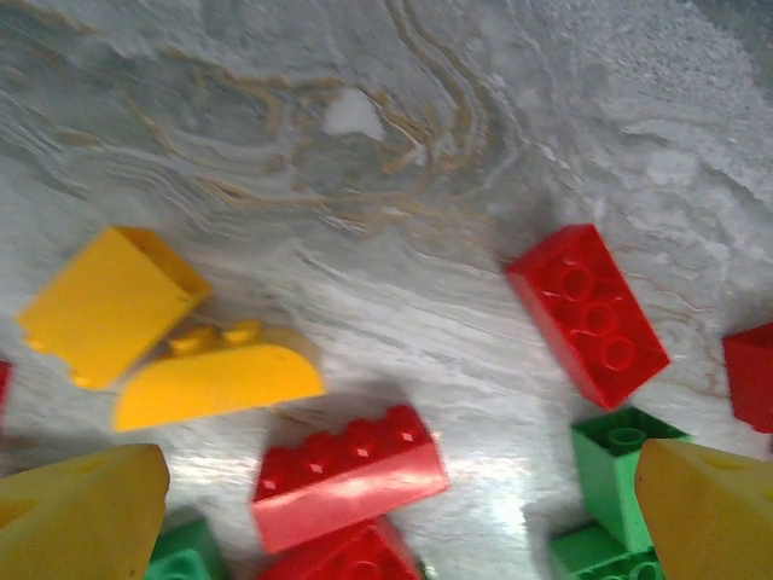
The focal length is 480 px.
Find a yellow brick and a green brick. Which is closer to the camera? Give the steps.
Yellow brick: pixel (127, 289), depth ≈ 13.6 cm
Green brick: pixel (610, 440), depth ≈ 18.6 cm
Depths: 13.6 < 18.6
Answer: yellow brick
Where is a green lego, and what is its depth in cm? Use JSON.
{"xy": [186, 552], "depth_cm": 16.3}
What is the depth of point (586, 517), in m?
0.206
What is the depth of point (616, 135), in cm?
19.0
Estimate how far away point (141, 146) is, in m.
0.162
